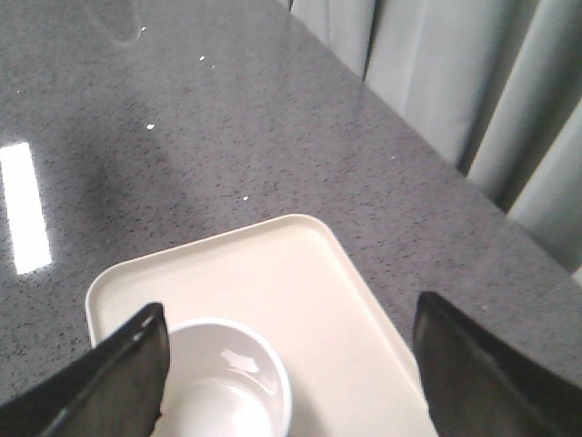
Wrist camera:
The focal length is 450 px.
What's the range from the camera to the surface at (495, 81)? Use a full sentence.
The z-distance from the camera to the surface at (495, 81) is 46.7 centimetres.
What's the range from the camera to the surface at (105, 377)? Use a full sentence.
The z-distance from the camera to the surface at (105, 377) is 7.9 centimetres.
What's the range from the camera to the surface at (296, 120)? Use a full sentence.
The z-distance from the camera to the surface at (296, 120) is 56.0 centimetres.
